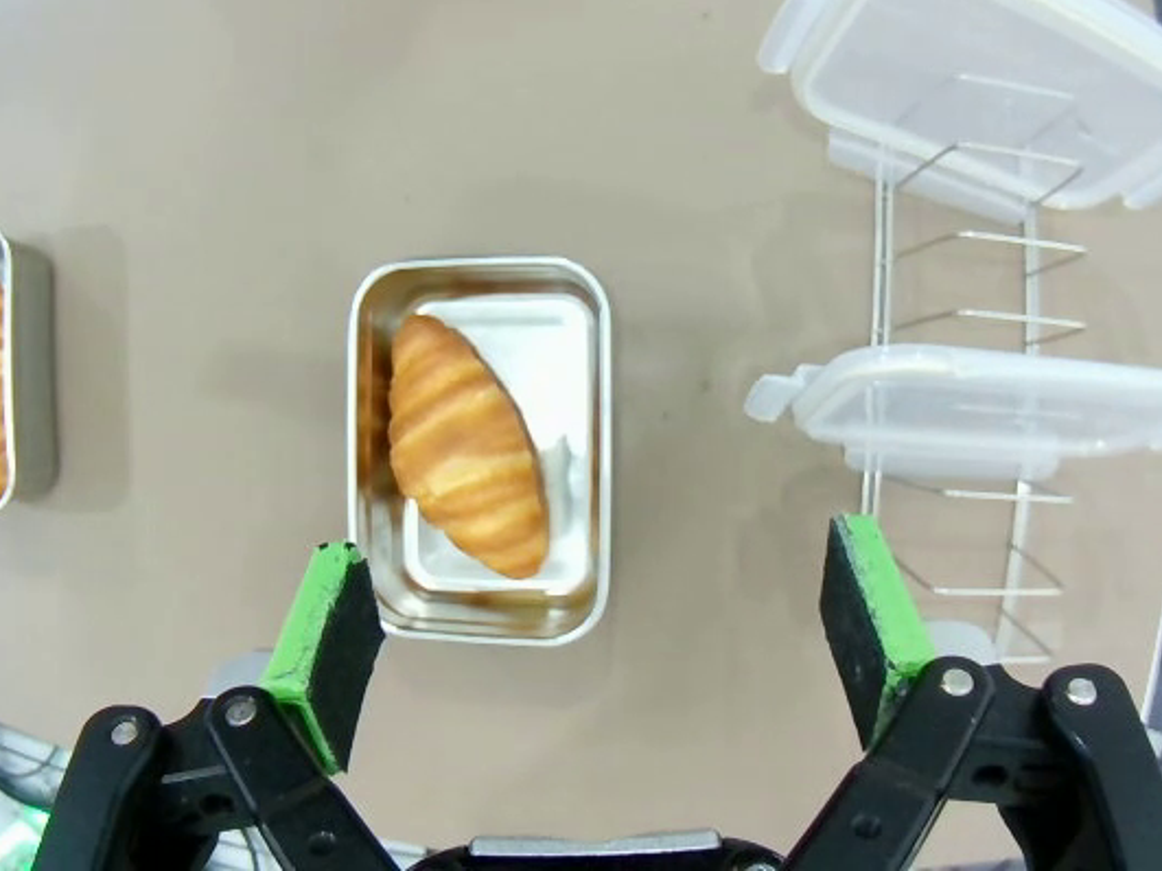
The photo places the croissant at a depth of 38 centimetres.
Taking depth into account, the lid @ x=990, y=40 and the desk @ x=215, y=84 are 44 centimetres apart.
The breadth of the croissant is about 7 centimetres.
